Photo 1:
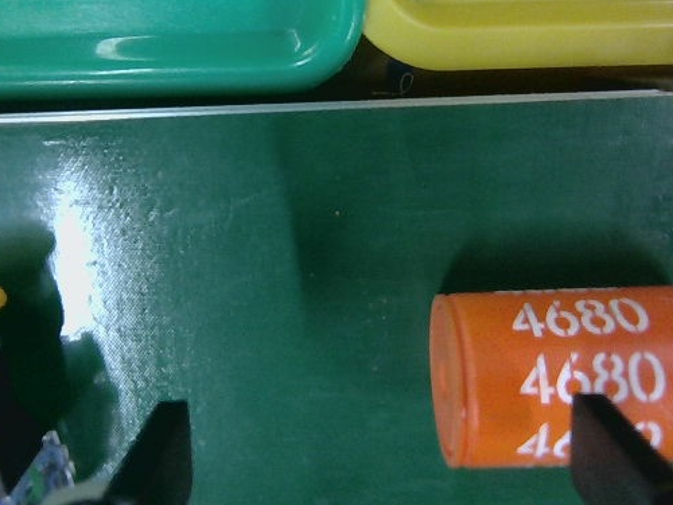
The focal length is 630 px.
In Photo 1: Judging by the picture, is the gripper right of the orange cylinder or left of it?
left
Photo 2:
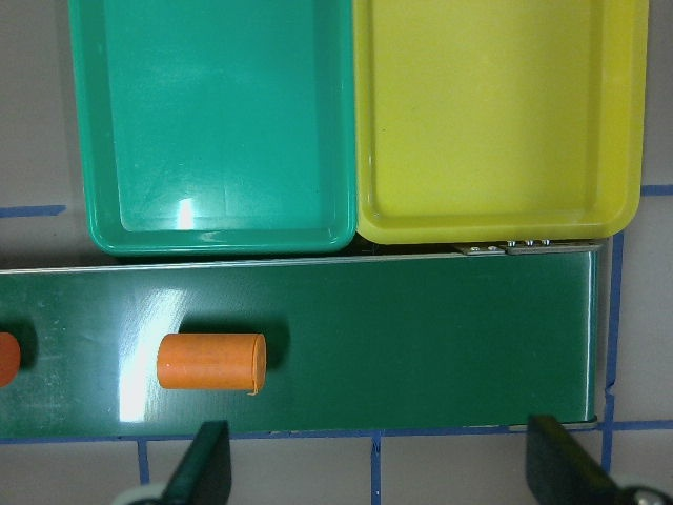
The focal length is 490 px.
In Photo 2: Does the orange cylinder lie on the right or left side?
left
